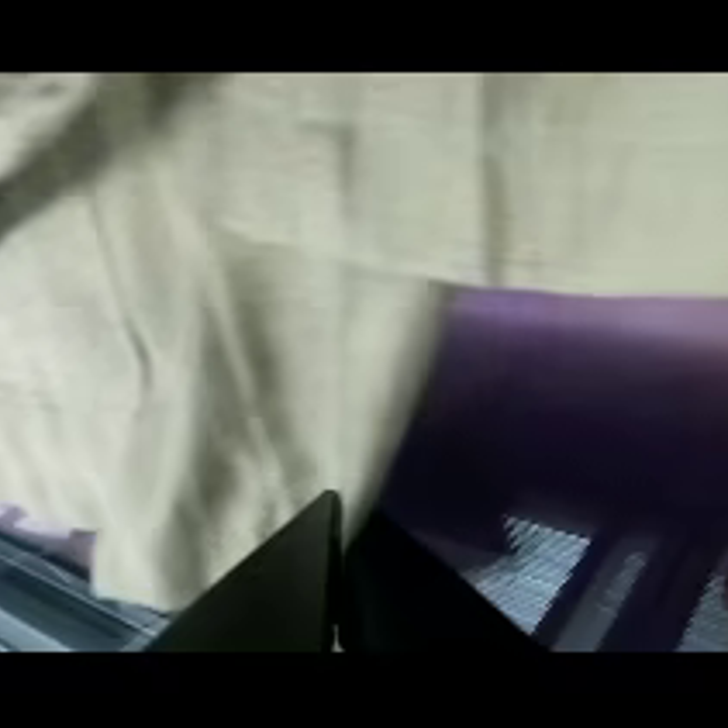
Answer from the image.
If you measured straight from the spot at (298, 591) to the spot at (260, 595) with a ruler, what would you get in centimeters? 0.6
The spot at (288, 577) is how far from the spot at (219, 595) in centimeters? 1.1
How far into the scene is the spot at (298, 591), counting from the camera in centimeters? 11.3
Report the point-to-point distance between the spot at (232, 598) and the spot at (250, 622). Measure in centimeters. 0.8
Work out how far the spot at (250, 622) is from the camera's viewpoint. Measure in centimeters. 10.3
